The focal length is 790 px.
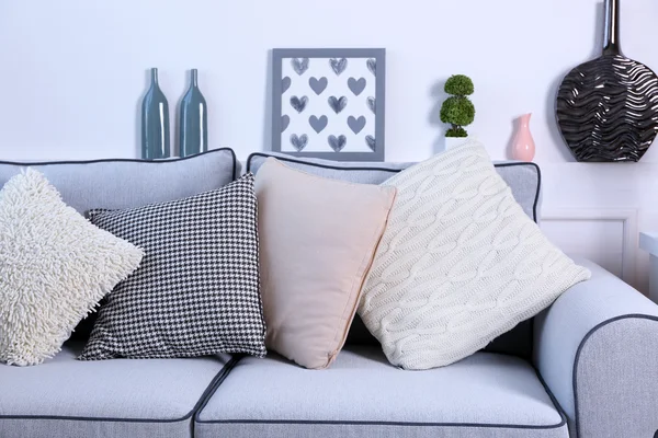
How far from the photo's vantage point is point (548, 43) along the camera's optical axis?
2695 mm

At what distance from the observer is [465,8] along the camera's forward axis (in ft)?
8.87

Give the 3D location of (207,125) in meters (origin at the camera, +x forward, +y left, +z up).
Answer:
(2.79, 0.43, 0.33)

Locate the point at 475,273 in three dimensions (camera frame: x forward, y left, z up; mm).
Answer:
(1816, -338, -125)

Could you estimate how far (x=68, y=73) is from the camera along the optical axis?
2812 millimetres

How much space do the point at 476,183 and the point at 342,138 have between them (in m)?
0.91

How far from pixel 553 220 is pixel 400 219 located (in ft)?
3.20

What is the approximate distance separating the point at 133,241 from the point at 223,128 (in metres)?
1.00

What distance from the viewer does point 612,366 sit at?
4.87 ft

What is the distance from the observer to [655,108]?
2.61m

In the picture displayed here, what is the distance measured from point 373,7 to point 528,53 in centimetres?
55

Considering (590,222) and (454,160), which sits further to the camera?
(590,222)

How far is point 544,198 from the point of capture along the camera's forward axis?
267 centimetres

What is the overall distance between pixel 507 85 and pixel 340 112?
58 cm

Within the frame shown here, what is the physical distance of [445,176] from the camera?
193 centimetres

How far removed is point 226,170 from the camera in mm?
2111

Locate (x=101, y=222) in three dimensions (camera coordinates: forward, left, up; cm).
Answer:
(196, 57, -1)

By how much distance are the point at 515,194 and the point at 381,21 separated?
964 millimetres

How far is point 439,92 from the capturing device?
8.98 feet

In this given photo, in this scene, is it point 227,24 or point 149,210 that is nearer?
point 149,210

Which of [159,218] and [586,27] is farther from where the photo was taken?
[586,27]
